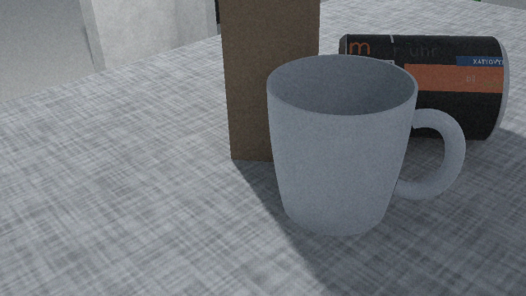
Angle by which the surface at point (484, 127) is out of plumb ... 20 deg
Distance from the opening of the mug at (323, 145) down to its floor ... 7.9 centimetres
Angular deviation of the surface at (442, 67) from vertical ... 45 deg
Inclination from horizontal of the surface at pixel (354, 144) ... 88 deg
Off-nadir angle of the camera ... 58 deg
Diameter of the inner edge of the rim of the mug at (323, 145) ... 7.6 centimetres
